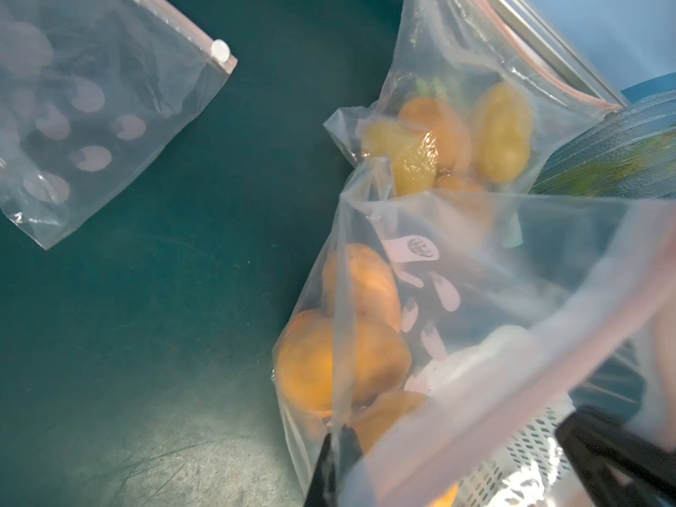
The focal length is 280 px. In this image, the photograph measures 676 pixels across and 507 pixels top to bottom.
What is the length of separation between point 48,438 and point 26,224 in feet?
0.498

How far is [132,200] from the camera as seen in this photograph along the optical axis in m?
0.242

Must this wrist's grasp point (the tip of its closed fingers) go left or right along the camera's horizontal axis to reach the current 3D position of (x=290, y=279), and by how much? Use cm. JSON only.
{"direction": "left", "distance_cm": 4.7}

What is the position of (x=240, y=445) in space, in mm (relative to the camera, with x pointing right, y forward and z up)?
(-88, 248, -164)

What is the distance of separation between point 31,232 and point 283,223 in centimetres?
19.0

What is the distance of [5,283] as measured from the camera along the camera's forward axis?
0.685 ft

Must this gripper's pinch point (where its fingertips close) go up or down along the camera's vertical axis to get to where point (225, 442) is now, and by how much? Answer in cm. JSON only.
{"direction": "down", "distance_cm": 10.2}

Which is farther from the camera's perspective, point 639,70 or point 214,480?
point 639,70

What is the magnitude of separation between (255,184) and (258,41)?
136 millimetres

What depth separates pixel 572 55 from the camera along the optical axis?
1.147 ft

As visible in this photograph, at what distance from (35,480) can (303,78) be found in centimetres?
39.2

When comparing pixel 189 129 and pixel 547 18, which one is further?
pixel 547 18

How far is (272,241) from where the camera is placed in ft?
0.912

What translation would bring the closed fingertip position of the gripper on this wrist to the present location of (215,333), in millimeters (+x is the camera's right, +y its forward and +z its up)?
(-111, 160, -11)

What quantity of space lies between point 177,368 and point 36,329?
10.2cm

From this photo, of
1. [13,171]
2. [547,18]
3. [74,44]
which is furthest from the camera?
[547,18]

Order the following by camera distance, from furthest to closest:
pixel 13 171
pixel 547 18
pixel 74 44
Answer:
pixel 547 18 > pixel 74 44 > pixel 13 171

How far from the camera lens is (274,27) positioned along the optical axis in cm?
30.1

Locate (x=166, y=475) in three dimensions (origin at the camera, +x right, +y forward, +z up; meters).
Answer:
(-0.144, 0.227, -0.174)

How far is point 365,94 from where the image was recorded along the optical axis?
1.081ft

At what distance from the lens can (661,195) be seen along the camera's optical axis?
25.1 cm

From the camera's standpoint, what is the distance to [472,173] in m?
0.290

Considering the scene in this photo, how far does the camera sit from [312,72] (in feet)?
1.019

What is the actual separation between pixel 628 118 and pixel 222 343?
0.410m

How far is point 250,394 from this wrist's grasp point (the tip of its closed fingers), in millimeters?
195

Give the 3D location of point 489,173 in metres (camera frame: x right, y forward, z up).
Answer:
(0.152, 0.289, 0.075)

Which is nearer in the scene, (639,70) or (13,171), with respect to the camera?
(13,171)
